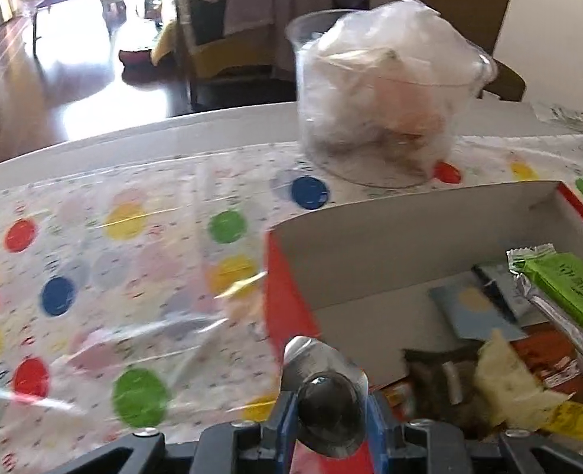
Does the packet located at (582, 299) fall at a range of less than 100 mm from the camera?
no
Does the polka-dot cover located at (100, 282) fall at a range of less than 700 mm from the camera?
yes
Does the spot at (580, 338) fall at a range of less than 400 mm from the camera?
yes
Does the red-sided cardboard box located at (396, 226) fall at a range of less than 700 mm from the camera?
yes
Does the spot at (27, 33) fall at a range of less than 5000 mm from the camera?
yes
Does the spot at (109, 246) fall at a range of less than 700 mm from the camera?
yes
